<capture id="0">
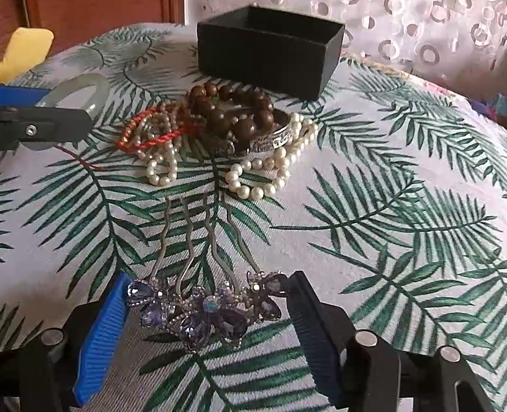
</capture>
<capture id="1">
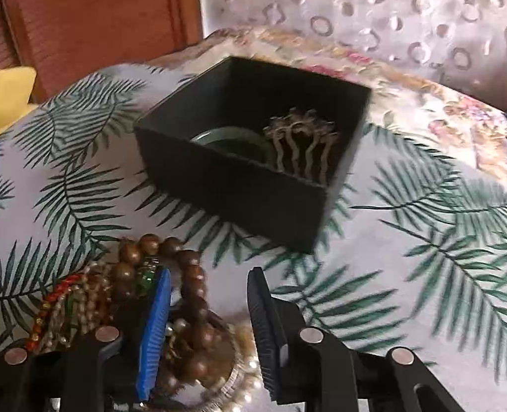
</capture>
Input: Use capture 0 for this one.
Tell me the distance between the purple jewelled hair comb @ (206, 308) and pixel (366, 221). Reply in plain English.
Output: That's roughly 11.1 cm.
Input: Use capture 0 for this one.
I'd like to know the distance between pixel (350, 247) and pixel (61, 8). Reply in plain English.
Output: Around 106.9 cm.
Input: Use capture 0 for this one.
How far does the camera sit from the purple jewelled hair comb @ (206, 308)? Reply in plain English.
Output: It's roughly 10.9 cm from the lens.
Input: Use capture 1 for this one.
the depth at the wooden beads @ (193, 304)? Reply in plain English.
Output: It's about 13.6 cm away.
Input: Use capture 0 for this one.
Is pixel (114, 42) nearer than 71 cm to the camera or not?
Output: yes
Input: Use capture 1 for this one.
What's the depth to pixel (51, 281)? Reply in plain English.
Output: The depth is 16.1 cm.
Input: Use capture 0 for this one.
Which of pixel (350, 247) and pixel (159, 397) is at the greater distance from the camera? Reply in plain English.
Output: Pixel (350, 247) is further away.
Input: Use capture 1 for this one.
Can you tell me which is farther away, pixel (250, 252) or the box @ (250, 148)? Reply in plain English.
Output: The box @ (250, 148) is the more distant one.
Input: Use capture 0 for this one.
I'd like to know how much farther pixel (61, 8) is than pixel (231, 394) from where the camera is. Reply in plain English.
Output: Pixel (61, 8) is farther by 58.3 cm.
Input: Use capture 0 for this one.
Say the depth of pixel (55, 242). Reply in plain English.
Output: Close to 14.3 cm.
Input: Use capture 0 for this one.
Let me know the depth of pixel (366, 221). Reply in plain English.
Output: Looks like 17.5 cm.
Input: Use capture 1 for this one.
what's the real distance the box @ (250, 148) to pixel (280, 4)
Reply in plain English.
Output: Straight line: 196.8 cm.
